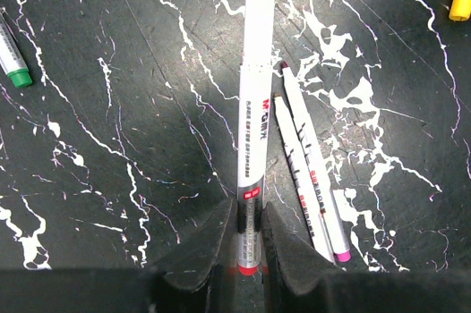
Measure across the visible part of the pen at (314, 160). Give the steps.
True size ≈ 13.1 cm
Endpoints: (285, 63), (345, 261)
Apparent size = √((345 - 285)² + (261 - 63)²) = 207 px
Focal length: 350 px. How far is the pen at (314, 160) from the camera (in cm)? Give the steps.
Depth = focal length · true size / apparent size = 350 · 13.1 / 207 = 22.1 cm
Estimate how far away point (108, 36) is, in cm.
19.3
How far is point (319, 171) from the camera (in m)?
0.214
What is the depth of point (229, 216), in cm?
12.1
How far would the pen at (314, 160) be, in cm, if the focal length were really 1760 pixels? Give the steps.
Depth = focal length · true size / apparent size = 1760 · 13.1 / 207 = 111.4 cm
